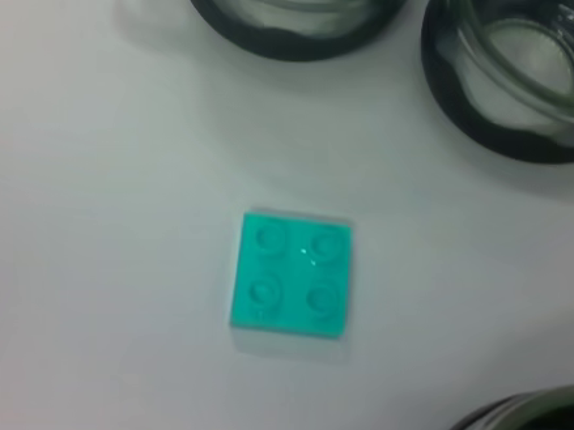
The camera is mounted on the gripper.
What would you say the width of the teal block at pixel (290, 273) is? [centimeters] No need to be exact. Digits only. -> 3
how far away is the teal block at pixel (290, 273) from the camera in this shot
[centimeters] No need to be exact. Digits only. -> 22
